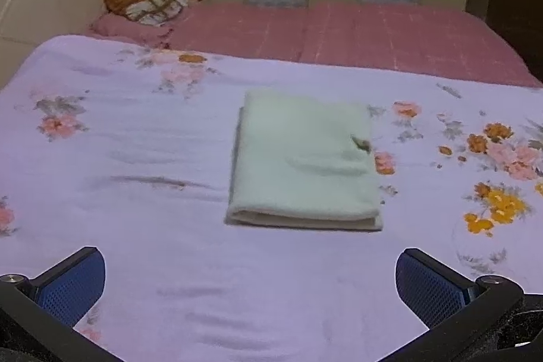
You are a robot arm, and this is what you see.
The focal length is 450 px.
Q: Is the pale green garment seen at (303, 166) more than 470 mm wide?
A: no
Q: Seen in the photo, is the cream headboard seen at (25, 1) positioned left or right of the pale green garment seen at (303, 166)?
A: left
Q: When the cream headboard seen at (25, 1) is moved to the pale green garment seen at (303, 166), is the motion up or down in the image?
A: down
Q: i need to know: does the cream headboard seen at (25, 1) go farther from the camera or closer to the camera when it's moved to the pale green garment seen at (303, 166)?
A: closer
